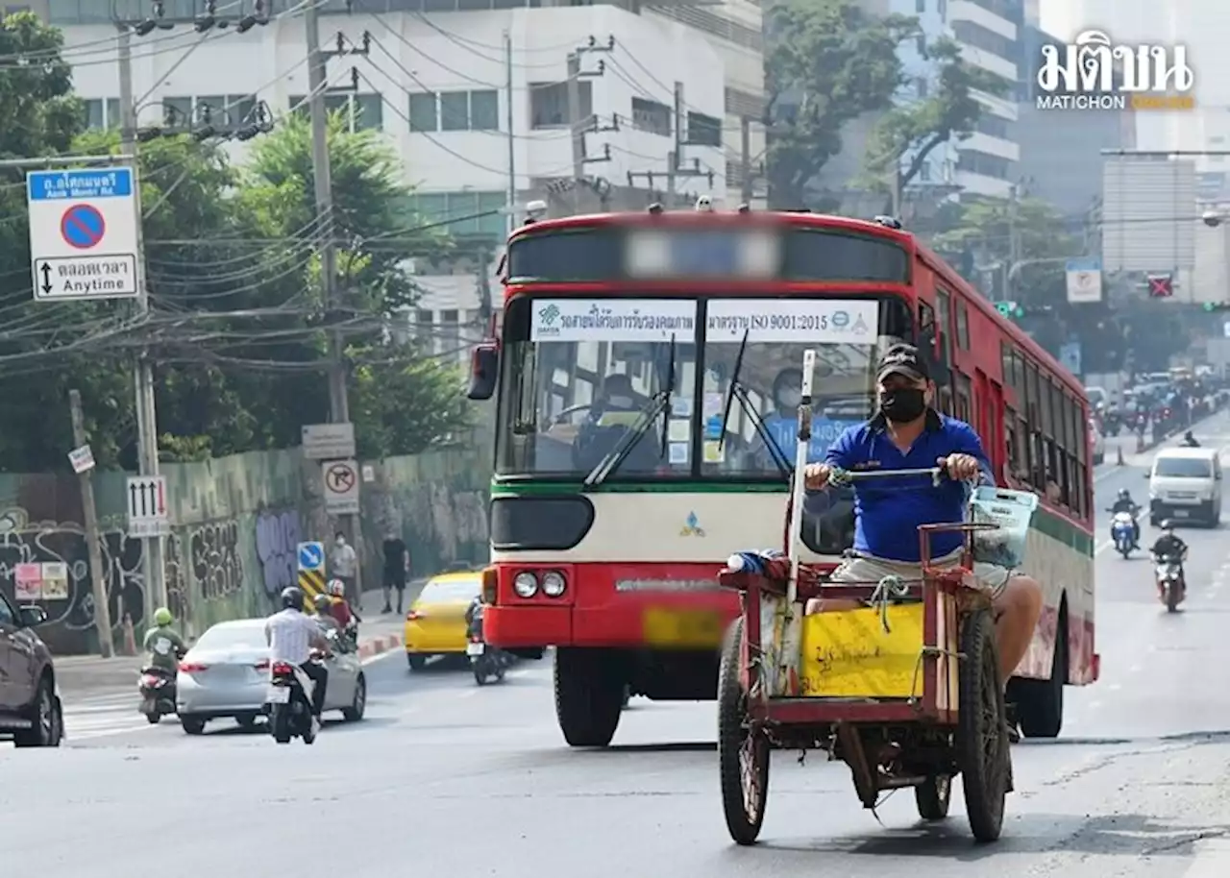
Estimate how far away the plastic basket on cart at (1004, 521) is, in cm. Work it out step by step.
Edges: (1004, 488), (1004, 567)
Real size ≈ 27.7 cm
Size in the image = 567 - 488 = 79 px
Focal length ≈ 3070 px
Distance = focal length · real size / size in the image = 3070 · 27.7 / 79 = 1076.4 cm
